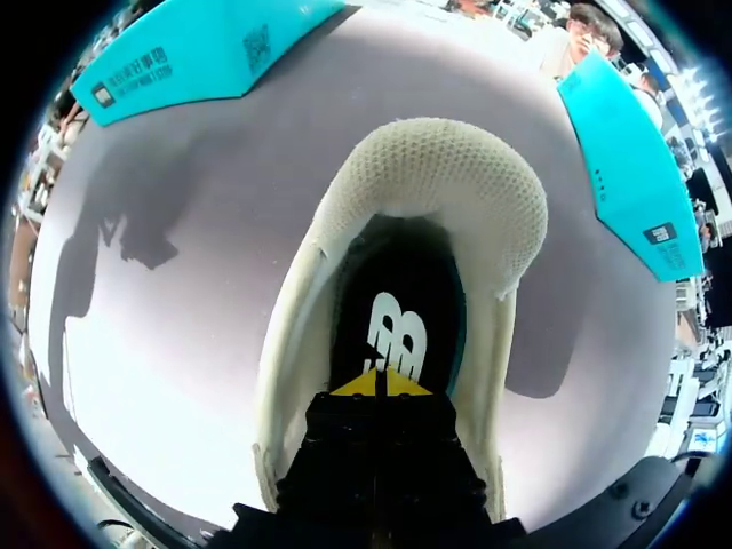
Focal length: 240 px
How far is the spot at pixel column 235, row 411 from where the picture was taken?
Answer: ~122 mm.
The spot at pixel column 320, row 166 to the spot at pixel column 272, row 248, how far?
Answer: ~67 mm.
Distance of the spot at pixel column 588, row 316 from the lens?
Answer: ~179 mm.
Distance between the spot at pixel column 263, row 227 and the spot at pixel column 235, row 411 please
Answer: ~125 mm.
